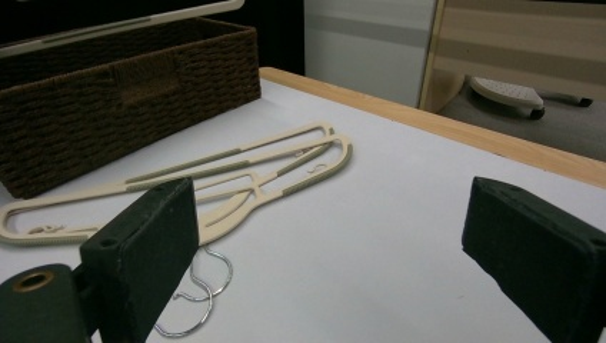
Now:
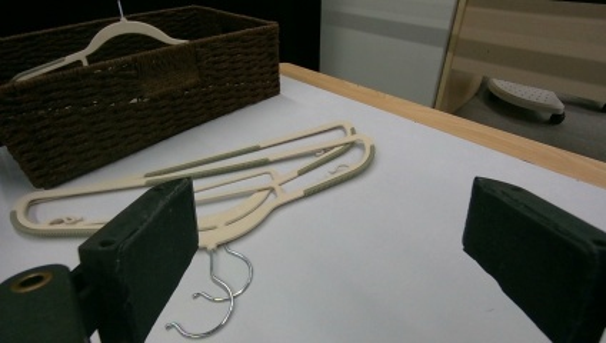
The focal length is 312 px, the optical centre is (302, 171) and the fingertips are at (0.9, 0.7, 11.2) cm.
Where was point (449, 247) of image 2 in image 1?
[435, 243]
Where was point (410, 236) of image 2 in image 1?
[387, 231]
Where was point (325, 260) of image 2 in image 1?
[303, 257]
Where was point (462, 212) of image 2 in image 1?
[449, 209]
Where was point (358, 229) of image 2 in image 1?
[335, 226]
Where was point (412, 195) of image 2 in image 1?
[388, 191]
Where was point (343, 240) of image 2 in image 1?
[321, 237]
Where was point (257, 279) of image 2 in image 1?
[237, 278]
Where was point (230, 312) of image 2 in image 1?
[209, 310]
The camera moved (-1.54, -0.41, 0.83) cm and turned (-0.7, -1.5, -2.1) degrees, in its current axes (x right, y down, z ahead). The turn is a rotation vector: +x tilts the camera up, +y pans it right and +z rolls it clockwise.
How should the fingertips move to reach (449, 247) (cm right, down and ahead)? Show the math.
Same point in image 1: (435, 243)
Lens distortion: small
With the camera's turn undone = (435, 243) rotated by (0.7, 1.5, 2.1) degrees = (442, 245)
Shift in x = 442 − 449 = -7 px, too small to triangulate
Estimated depth ≈ 27.9 cm
Right of the camera ≈ 13.3 cm
Down from the camera ≈ 6.9 cm
From the fingertips = (right, down, depth) − fingertips = (13.3, 6.9, 27.9) − (0.9, 0.7, 11.2) = (12.4, 6.2, 16.7) cm
Would closing now pinch that exact spot? no
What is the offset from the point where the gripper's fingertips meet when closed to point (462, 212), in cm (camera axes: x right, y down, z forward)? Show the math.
Same point in image 1: (449, 209)
Lens distortion: small
With the camera's turn undone = (449, 209) rotated by (0.7, 1.5, 2.1) degrees = (457, 211)
Shift in x = 457 − 462 = -5 px, too small to triangulate
Estimated depth ≈ 31.2 cm
Right of the camera = (x − centre x) × depth ÷ focal length = (462 − 302) × 31.2 ÷ 312 = 16.0 cm
Down from the camera = (y − centre y) × depth ÷ focal length = (212 − 171) × 31.2 ÷ 312 = 4.1 cm
From the fingertips = (right, down, depth) − fingertips = (16.0, 4.1, 31.2) − (0.9, 0.7, 11.2) = (15.1, 3.4, 20.0) cm
Would closing now pinch that exact spot? no
